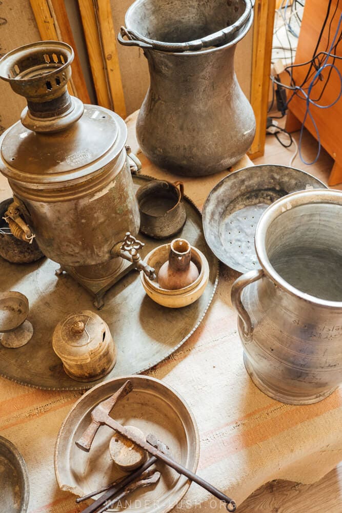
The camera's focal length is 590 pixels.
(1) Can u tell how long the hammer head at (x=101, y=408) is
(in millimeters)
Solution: It comes to about 132 millimeters.
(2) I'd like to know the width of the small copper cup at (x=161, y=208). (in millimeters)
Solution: I'd say 99 millimeters.
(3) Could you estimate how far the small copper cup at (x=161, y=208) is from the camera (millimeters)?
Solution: Approximately 1323 millimeters.
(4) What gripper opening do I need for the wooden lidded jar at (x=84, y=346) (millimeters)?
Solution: Something like 120 millimeters.
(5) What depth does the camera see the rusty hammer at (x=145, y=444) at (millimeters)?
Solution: The camera is 909 millimeters from the rusty hammer at (x=145, y=444).
